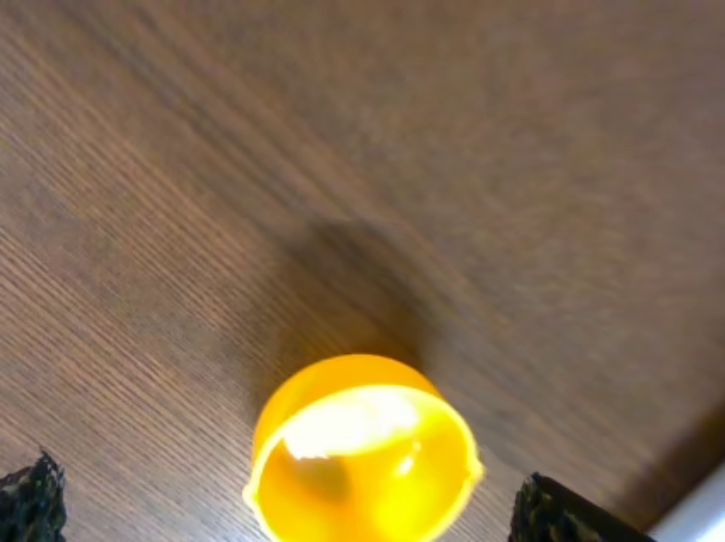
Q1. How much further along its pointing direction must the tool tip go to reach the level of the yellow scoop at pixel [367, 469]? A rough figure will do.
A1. About 7 centimetres

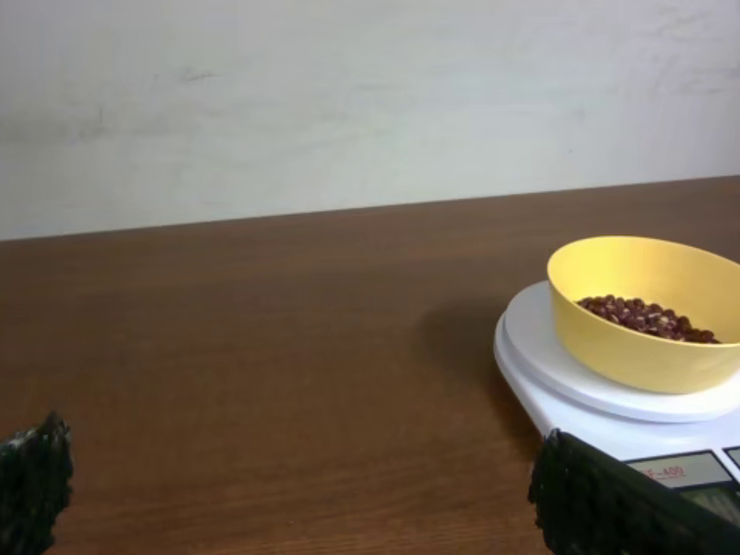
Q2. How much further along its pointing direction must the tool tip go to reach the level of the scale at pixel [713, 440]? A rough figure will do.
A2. About 13 centimetres

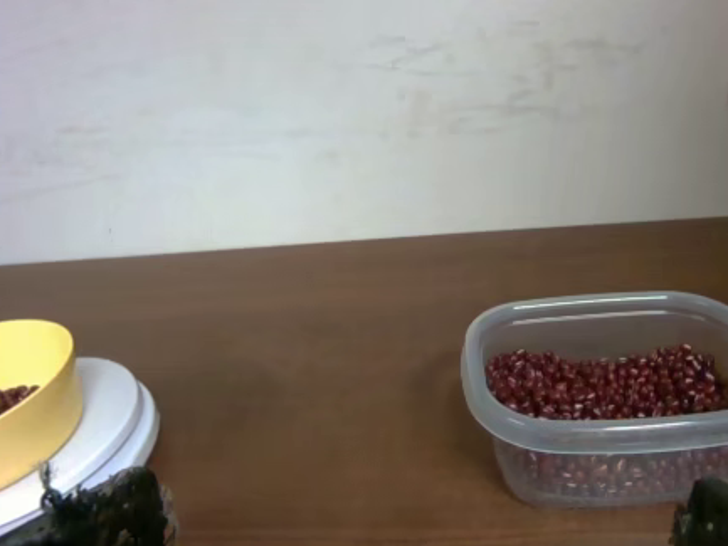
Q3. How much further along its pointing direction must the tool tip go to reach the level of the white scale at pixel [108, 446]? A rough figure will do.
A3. About 17 centimetres

